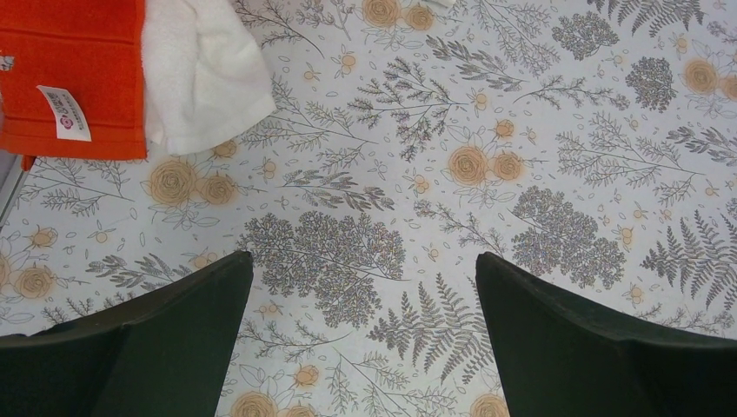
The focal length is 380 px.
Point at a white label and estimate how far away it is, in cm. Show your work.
Pixel: (72, 129)
Opposite edges: (55, 88), (76, 140)
Apparent size = sqrt((76 - 55)**2 + (140 - 88)**2) = 56 px
Actual size ~ 4.4 cm
Depth = focal length * actual size / apparent size = 380 * 4.4 / 56 = 29.9 cm
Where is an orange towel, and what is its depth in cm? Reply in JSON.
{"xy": [69, 39], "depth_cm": 31.4}
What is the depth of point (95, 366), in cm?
6.5
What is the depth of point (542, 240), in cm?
37.0
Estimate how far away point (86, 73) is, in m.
0.317
